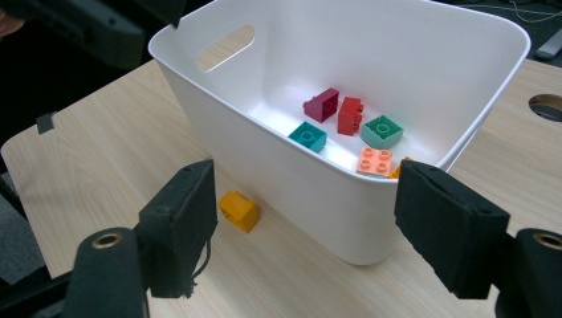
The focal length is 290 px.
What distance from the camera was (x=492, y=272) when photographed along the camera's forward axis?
0.203 feet

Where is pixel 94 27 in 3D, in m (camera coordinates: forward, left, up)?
(0.117, 0.076, 0.054)

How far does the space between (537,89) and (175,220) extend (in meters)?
0.46

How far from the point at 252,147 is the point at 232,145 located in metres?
0.04

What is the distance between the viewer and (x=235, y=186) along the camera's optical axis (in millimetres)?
324

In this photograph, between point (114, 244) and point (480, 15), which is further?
point (480, 15)

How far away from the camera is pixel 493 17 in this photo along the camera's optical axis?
204 mm

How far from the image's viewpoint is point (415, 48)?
262mm

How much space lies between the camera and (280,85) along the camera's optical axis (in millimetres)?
399

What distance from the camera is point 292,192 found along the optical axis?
21.3cm

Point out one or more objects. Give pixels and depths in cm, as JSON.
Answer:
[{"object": "pink brick", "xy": [374, 160], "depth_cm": 29.2}, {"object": "magenta brick", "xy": [322, 104], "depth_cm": 33.7}, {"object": "yellow brick", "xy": [237, 211], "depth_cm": 26.8}]

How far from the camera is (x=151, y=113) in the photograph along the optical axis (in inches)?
16.80

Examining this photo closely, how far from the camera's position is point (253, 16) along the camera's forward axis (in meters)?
0.33

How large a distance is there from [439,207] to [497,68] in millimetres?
205

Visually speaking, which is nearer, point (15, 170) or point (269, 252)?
point (269, 252)

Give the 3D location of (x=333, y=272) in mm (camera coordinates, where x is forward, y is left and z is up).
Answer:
(253, -46, -100)

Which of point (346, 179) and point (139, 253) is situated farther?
point (346, 179)

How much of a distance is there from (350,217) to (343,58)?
0.21 m
